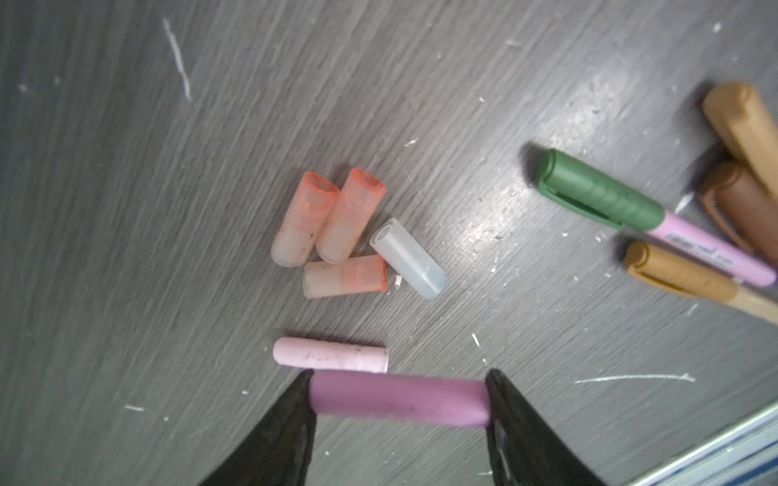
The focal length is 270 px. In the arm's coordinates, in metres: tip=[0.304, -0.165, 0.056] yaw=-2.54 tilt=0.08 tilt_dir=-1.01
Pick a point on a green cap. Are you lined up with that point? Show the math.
Green cap: at (571, 183)
Spot straight below the gripper: (395, 300)
Offset right in the picture ≈ 0.068 m
Offset up in the picture ≈ 0.059 m
Picture right, in the arm's axes = (cos(yaw), sin(yaw)) = (cos(-2.54), sin(-2.54)) = (-0.824, -0.566)
Picture up, in the arm's axes = (-sin(yaw), cos(yaw)) = (0.566, -0.824)
Move = offset right × picture right + offset up × picture up = 0.068 × (-0.824, -0.566) + 0.059 × (0.566, -0.824) = (-0.023, -0.087) m
Target = tip + move = (0.304, -0.165) + (-0.023, -0.087) = (0.281, -0.252) m
Distance to move = √((-0.023)² + (-0.087)²) = 0.090 m
Lined up (within 0.02 m)? 0.090 ≥ 0.02, so no
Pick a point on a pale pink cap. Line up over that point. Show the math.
Pale pink cap: at (314, 196)
Spot straight below the gripper: (395, 300)
Offset right in the picture ≈ -0.030 m
Offset up in the picture ≈ 0.055 m
Picture right, in the arm's axes = (cos(yaw), sin(yaw)) = (cos(-2.54), sin(-2.54)) = (-0.824, -0.566)
Picture up, in the arm's axes = (-sin(yaw), cos(yaw)) = (0.566, -0.824)
Move = offset right × picture right + offset up × picture up = -0.030 × (-0.824, -0.566) + 0.055 × (0.566, -0.824) = (0.056, -0.028) m
Target = tip + move = (0.304, -0.165) + (0.056, -0.028) = (0.360, -0.193) m
Distance to move = √(0.056² + (-0.028)²) = 0.063 m
Lined up before the move (within 0.02 m)? 0.063 ≥ 0.02, so no
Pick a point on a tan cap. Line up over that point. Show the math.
Tan cap: at (652, 264)
Spot straight below the gripper: (395, 300)
Offset right in the picture ≈ 0.116 m
Offset up in the picture ≈ 0.024 m
Picture right, in the arm's axes = (cos(yaw), sin(yaw)) = (cos(-2.54), sin(-2.54)) = (-0.824, -0.566)
Picture up, in the arm's axes = (-sin(yaw), cos(yaw)) = (0.566, -0.824)
Move = offset right × picture right + offset up × picture up = 0.116 × (-0.824, -0.566) + 0.024 × (0.566, -0.824) = (-0.082, -0.085) m
Target = tip + move = (0.304, -0.165) + (-0.082, -0.085) = (0.222, -0.250) m
Distance to move = √((-0.082)² + (-0.085)²) = 0.118 m
Lined up before the move (within 0.02 m)? 0.118 ≥ 0.02, so no
